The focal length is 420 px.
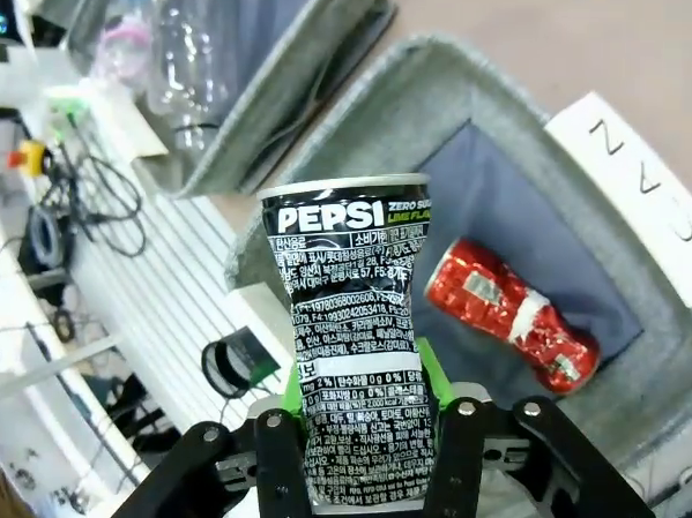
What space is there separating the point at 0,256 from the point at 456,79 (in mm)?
979

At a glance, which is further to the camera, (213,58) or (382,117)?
(213,58)

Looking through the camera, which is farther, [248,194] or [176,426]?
[176,426]

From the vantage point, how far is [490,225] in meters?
0.301

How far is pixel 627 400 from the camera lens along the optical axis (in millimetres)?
248

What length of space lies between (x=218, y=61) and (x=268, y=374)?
0.375 metres

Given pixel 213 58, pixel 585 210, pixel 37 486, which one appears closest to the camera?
pixel 585 210

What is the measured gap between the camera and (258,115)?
28.3 centimetres

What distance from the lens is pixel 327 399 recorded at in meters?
0.126

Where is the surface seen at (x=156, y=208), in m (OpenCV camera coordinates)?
(-0.305, -0.083, 0.630)

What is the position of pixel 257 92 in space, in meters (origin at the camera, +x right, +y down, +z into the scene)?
(-0.059, -0.110, 0.260)

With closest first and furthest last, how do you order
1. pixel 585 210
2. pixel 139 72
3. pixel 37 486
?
pixel 585 210 < pixel 139 72 < pixel 37 486

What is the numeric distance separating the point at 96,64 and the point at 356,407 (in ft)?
1.272

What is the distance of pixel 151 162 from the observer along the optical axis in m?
0.326

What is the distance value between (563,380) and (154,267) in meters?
0.624

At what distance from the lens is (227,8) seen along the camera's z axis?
0.347 m

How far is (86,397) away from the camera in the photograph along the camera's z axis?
2.165 ft

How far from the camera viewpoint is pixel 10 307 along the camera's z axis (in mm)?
729

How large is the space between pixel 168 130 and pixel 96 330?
2.078 feet

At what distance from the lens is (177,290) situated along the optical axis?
2.128 feet

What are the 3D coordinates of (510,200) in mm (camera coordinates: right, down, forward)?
(120, -44, 291)

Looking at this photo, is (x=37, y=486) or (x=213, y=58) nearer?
(x=213, y=58)

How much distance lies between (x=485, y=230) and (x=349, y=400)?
0.710 feet
